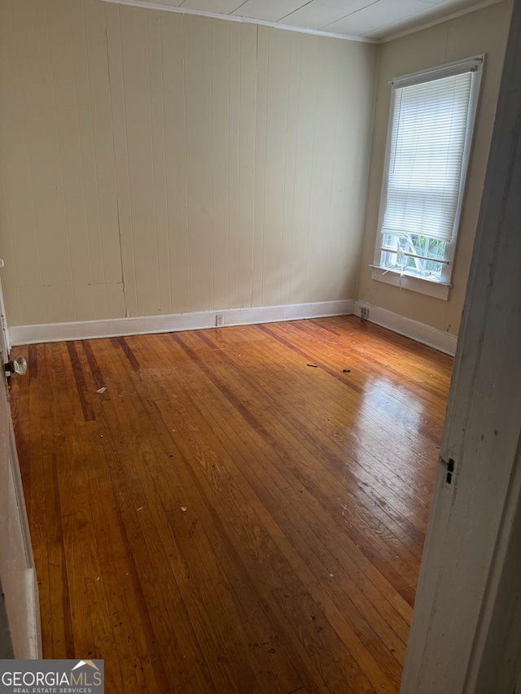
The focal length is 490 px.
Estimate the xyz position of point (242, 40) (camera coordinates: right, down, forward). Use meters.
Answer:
(-0.15, -2.60, 4.12)

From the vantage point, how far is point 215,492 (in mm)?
2244

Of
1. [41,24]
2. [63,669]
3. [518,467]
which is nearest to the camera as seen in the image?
[518,467]

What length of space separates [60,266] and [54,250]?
0.44 feet

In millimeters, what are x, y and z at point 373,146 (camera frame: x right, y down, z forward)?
(1134, -2022, 4879)

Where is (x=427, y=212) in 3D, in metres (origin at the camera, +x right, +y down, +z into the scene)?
(1.46, -1.17, 4.24)

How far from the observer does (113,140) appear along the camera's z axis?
13.0 feet

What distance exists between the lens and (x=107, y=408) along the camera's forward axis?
3031 mm

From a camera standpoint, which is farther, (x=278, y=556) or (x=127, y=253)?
(x=127, y=253)

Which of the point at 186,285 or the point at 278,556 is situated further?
the point at 186,285

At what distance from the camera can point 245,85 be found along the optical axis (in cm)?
423

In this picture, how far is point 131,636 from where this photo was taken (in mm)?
1525

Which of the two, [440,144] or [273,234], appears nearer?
[440,144]

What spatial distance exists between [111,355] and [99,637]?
8.67 feet

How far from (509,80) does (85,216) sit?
12.7 ft

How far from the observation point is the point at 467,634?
86 cm

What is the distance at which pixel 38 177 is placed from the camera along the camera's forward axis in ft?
12.5

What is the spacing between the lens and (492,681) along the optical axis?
0.84 m

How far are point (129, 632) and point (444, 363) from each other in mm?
3239

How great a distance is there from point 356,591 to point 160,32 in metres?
4.12

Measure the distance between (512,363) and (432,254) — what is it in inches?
152

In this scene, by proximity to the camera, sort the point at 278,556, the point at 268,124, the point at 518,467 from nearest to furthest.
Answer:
the point at 518,467, the point at 278,556, the point at 268,124

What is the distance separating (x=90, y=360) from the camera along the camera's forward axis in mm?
3801
